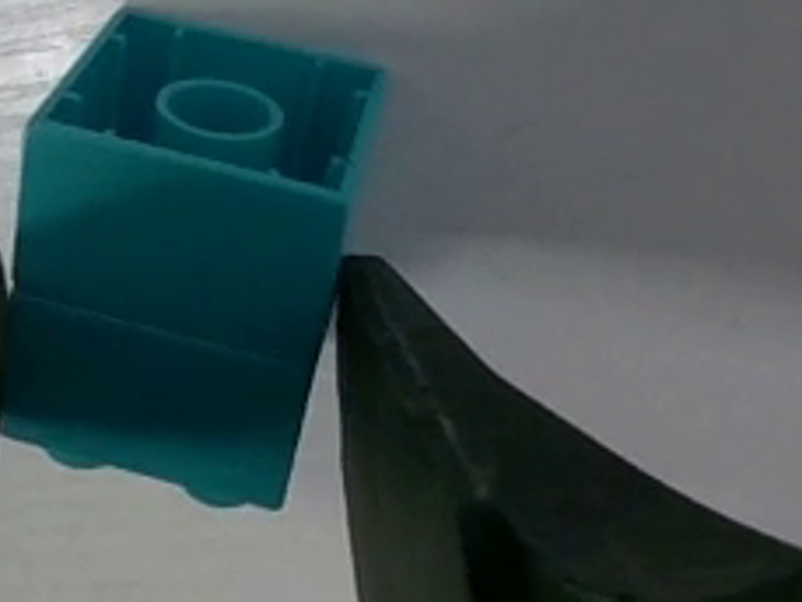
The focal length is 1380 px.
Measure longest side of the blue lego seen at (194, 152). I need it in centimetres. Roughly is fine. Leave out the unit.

5

